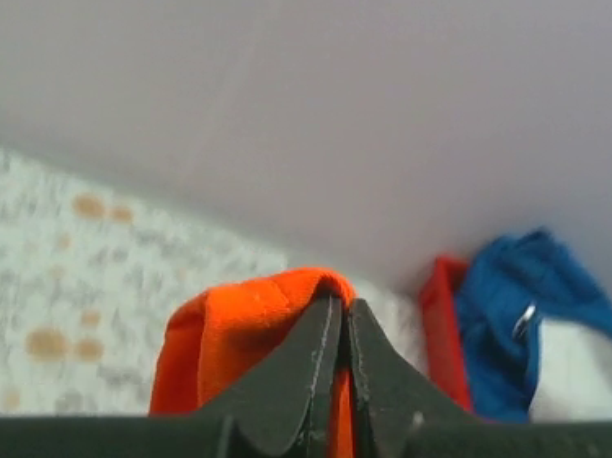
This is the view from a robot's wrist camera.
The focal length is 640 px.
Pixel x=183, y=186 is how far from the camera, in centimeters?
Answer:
87.0 cm
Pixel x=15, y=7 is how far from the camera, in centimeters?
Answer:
70.6 cm
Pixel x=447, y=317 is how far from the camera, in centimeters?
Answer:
87.1 cm
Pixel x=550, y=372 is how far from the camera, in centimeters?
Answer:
84.9 cm
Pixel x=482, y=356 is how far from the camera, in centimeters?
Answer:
87.6 cm
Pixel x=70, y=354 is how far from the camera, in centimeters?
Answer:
65.4 cm
